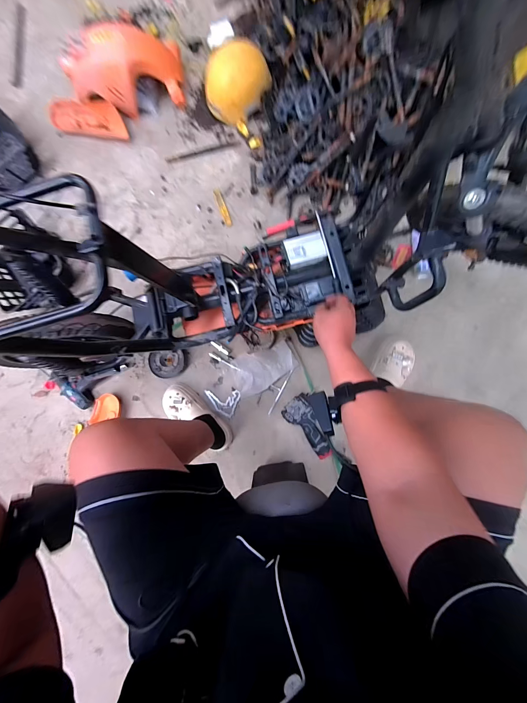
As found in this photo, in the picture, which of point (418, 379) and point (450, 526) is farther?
point (418, 379)

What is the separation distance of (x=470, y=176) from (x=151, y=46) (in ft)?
4.18

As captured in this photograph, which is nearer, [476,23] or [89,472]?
[476,23]

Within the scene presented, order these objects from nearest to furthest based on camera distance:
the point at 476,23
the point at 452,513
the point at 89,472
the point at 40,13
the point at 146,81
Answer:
the point at 476,23 → the point at 452,513 → the point at 89,472 → the point at 146,81 → the point at 40,13

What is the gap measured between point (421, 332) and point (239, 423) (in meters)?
0.72

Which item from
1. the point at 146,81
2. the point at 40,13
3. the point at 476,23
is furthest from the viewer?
the point at 40,13

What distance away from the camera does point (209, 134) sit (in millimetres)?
1153

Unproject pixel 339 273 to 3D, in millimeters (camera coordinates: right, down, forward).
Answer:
(189, -194, 695)

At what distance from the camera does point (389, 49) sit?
87.5cm

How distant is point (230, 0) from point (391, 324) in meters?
1.58

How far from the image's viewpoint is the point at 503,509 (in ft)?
1.28

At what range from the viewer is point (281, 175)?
1042mm

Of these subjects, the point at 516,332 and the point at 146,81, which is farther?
the point at 146,81

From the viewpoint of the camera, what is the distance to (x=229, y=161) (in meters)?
1.12

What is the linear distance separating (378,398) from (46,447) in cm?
125.1

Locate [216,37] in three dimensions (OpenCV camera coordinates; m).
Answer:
(-0.198, -1.324, 1.178)

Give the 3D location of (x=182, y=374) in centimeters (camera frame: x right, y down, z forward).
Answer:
(-29.6, 8.4, 102.7)

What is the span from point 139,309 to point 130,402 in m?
0.46

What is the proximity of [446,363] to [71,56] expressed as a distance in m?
1.78

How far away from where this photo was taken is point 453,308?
0.98 m

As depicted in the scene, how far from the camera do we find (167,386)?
3.378ft

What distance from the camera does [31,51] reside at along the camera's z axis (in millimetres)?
1338

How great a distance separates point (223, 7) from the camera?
4.055ft
